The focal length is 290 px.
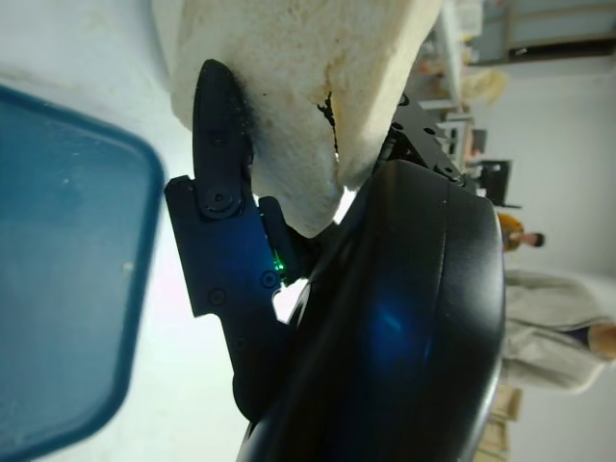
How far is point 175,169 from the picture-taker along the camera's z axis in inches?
11.35

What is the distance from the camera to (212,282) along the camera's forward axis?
2.86 inches

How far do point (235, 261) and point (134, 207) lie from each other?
0.748ft

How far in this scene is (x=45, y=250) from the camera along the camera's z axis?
208mm

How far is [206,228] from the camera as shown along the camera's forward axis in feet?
0.246

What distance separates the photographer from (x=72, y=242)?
22.1cm

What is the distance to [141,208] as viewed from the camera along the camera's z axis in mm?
265

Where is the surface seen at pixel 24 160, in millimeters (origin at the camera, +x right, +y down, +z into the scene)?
(-184, -44, 191)

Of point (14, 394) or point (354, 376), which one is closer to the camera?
point (354, 376)

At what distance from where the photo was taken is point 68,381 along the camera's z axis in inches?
9.13

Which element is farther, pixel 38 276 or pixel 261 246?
pixel 38 276

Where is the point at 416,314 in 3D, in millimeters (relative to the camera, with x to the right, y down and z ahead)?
(23, 17, 56)

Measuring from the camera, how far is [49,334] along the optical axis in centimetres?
21.6

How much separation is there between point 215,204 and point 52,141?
206 mm

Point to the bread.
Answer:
[290,88]

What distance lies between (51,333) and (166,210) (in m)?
0.132

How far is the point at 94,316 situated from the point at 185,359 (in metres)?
0.125

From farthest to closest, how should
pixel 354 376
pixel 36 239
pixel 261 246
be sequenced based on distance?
pixel 36 239 > pixel 261 246 > pixel 354 376
